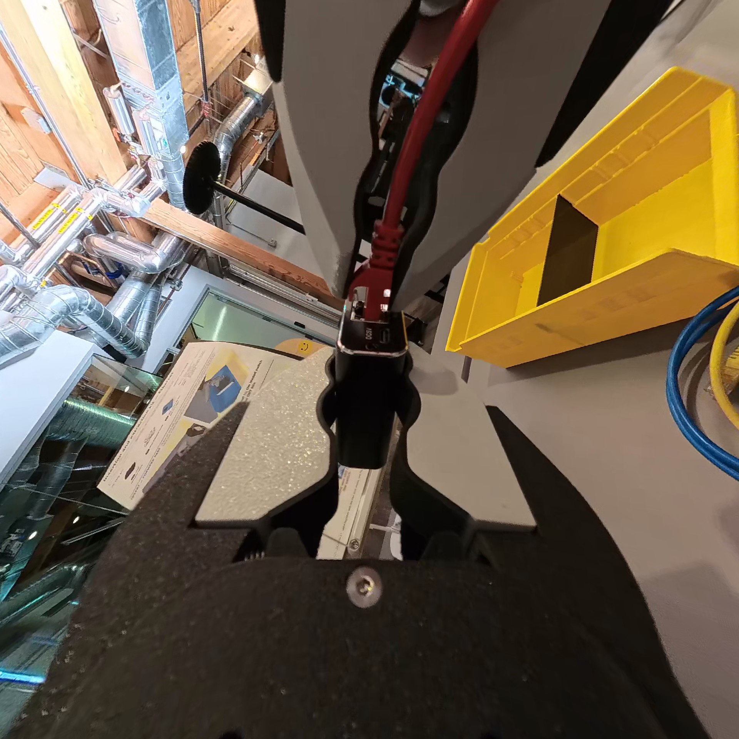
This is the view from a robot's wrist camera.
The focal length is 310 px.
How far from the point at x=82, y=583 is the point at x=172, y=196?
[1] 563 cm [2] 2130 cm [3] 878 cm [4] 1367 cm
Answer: 1
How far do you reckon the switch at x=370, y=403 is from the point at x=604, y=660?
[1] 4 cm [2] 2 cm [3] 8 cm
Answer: 3
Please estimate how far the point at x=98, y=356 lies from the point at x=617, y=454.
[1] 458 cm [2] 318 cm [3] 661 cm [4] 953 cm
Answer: 2
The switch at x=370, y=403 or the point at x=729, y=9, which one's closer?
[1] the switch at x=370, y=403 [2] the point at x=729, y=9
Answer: 1
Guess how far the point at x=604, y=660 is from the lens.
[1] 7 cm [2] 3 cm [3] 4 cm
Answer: 3
